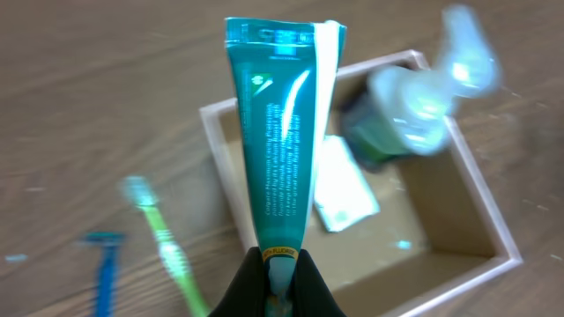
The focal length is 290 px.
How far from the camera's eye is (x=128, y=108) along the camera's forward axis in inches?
11.96

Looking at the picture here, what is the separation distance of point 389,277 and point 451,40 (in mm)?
220

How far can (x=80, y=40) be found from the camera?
31.3cm

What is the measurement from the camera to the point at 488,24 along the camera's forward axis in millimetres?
395

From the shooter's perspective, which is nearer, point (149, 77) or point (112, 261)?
point (112, 261)

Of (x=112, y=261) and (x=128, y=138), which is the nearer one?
(x=112, y=261)

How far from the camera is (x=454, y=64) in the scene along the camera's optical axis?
0.170m

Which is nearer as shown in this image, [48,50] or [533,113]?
[48,50]

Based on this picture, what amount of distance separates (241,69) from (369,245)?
282mm

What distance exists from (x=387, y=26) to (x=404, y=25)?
26 mm

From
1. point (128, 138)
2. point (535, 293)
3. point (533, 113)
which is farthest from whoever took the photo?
point (533, 113)

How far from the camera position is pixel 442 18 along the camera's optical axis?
38.7 centimetres

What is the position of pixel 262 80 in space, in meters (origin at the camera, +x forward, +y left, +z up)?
(0.069, 0.005, 0.019)

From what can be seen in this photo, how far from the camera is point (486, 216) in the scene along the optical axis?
22.3 cm

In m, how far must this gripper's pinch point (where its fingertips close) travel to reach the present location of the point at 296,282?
0.025

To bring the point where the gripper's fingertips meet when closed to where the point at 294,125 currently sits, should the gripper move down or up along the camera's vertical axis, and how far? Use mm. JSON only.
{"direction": "up", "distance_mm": 42}

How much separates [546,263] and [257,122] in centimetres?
42.6

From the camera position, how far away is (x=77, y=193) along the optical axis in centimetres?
27.9

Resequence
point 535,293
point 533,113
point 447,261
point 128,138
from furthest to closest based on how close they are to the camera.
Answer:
point 533,113, point 535,293, point 128,138, point 447,261

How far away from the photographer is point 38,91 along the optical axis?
0.969ft

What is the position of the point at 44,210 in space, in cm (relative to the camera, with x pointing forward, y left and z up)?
(27.2, 22.9, -4.9)

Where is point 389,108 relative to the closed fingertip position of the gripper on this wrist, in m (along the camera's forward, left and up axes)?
(0.133, -0.085, 0.074)

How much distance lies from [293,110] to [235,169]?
24.0cm

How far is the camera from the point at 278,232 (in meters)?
0.075

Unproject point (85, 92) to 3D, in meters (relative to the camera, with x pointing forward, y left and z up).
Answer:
(0.301, 0.210, 0.071)

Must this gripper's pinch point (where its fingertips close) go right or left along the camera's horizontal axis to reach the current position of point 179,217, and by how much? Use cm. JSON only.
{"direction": "left", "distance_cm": 10.3}
